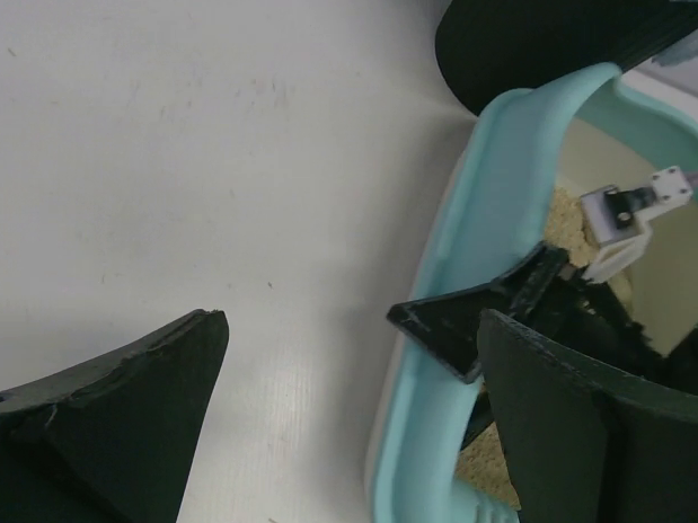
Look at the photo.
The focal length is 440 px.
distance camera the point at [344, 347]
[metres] 0.399m
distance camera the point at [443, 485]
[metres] 0.280m
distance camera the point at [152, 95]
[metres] 0.397m
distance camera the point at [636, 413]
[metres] 0.066m
